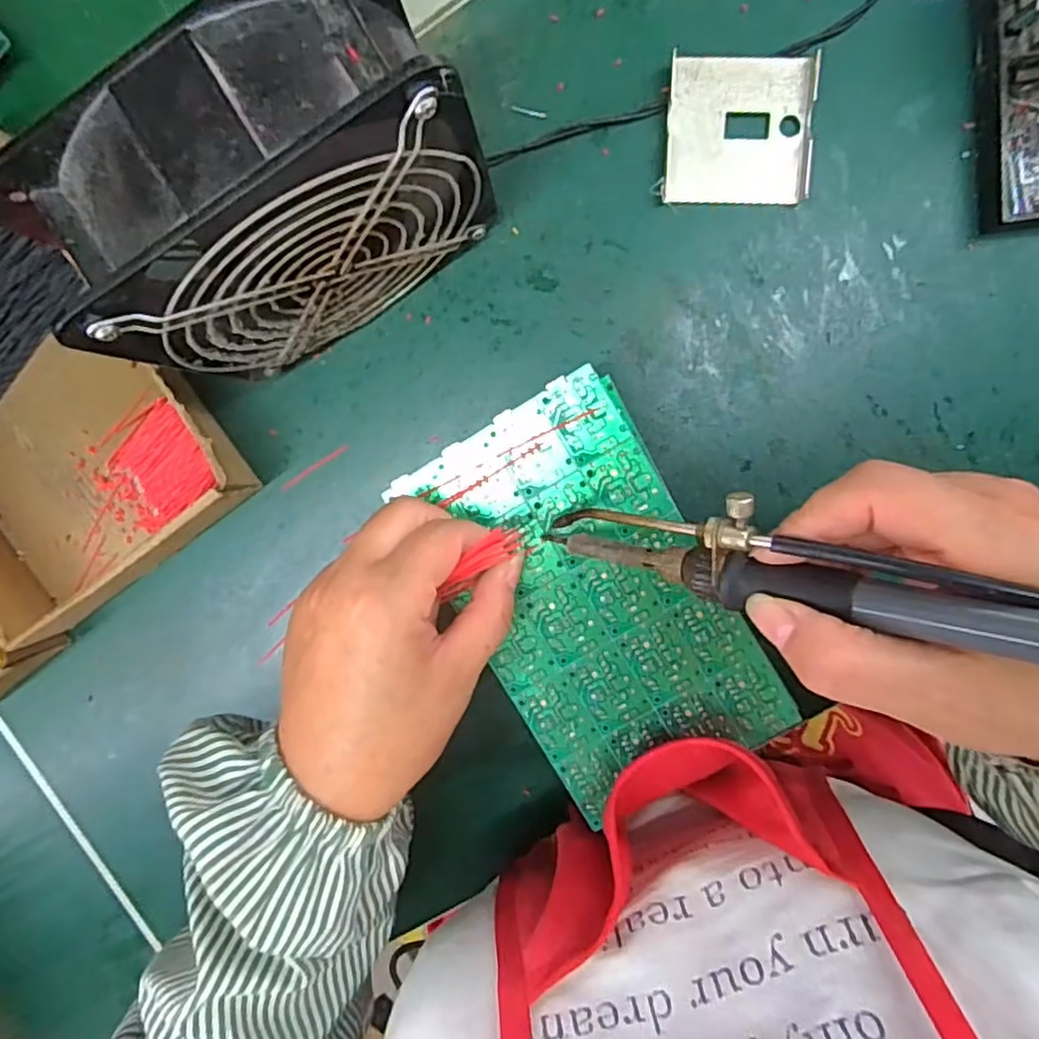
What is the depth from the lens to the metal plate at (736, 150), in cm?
31.5
